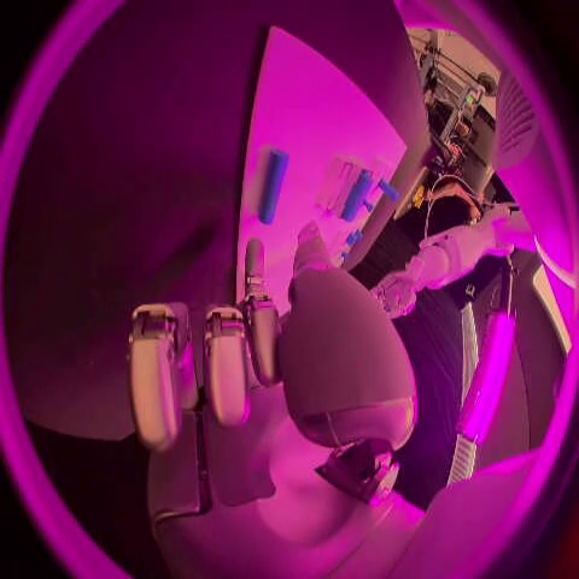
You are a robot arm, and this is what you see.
Operator: What's the range from the camera to the surface at 275,109? Tell me briefly.
Robot: Close to 8.5 cm.
Operator: Work out how far the surface at 169,251 is from the camera's viewpoint. Tell me briefly.
Robot: Close to 10.7 cm.
Operator: What's the camera's distance to the surface at 281,241? Tell me briefly.
Robot: Close to 19.7 cm.
